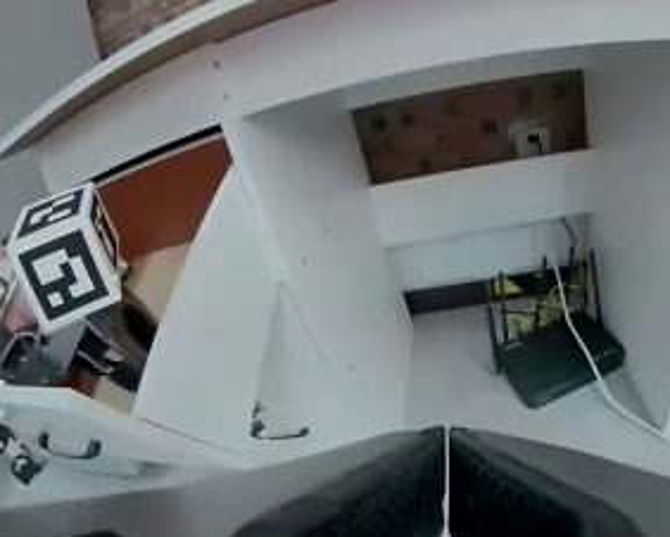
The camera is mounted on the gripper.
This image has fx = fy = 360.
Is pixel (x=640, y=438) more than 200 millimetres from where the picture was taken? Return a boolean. true
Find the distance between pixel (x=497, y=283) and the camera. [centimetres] approx. 92.1 centimetres
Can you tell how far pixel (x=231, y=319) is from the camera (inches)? approx. 13.7 inches
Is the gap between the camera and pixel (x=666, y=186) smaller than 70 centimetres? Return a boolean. true
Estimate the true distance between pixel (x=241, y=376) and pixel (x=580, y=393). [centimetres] approx. 66.0 centimetres
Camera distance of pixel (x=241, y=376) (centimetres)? approx. 34.3 centimetres
